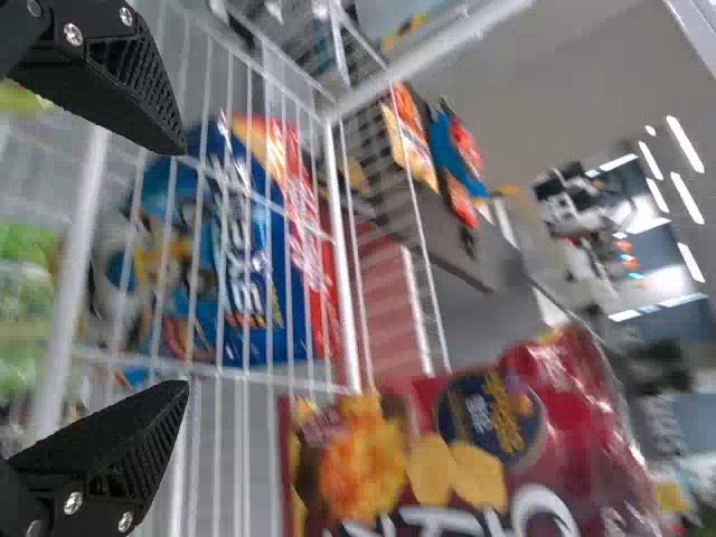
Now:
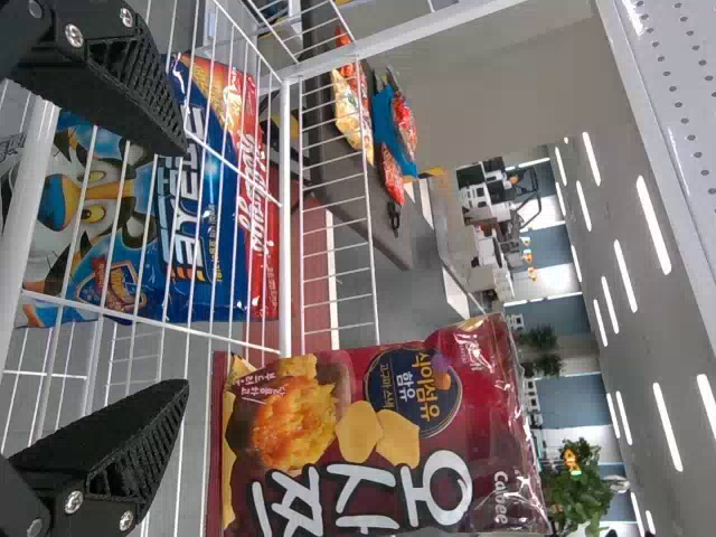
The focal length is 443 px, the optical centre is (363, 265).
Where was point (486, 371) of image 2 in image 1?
[574, 390]
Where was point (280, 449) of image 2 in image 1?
[349, 495]
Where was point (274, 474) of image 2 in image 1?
[346, 524]
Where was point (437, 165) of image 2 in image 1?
[509, 182]
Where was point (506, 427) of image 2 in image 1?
[608, 455]
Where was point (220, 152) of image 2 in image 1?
[265, 197]
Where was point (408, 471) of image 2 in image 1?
[495, 514]
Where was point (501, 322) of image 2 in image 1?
[585, 331]
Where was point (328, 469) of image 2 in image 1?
[402, 515]
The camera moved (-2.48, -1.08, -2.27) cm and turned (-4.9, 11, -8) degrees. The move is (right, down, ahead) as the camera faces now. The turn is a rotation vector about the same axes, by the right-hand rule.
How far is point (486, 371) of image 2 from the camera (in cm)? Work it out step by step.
Match in image 1: (574, 390)
Lens distortion: small
Without the rotation = (574, 390) rotated by (4.9, -11, 8) degrees = (459, 363)
Parallax in x = 459 - 486 = -27 px
Pixels from centre = 459 - 363 = 96 px
Depth = (focal length * move right - pixels from centre * move ahead) / parallax = (443 * (-2.48) - 96 * (-2.27)) / (-27) = (-1098.64 - (-217.92)) / (-27) = -880.72 / (-27) = 32.6 cm
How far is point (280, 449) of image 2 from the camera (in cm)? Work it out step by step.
Match in image 1: (349, 495)
Lens distortion: small
Without the rotation = (349, 495) rotated by (4.9, -11, 8) degrees = (235, 445)
Parallax in x = 235 - 280 = -45 px
Pixels from centre = 235 - 363 = -128 px
Depth = (focal length * move right - pixels from centre * move ahead) / parallax = (443 * (-2.48) - (-128) * (-2.27)) / (-45) = (-1098.64 - 290.56) / (-45) = -1389.2 / (-45) = 30.9 cm
